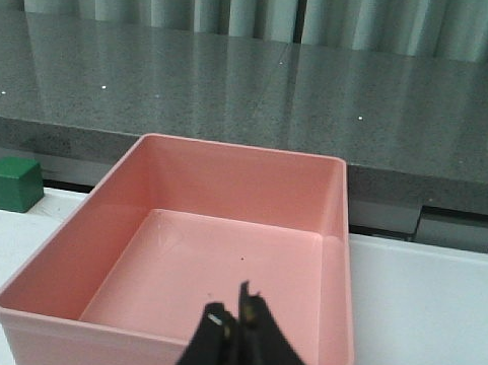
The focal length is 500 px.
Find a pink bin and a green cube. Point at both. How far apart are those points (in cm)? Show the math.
Pink bin: at (193, 218), depth ~ 61.3 cm
Green cube: at (12, 180), depth ~ 59.0 cm
Offset across the image ~ 21.5 cm
Depth offset = 61.3 - 59.0 = 2.3 cm
Straight-line distance = sqrt(offset across the image**2 + depth offset**2) = sqrt(21.5**2 + 2.3**2) = 21.6 cm
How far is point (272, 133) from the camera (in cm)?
64.3
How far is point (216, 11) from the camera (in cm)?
116.5
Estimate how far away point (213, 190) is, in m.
0.602
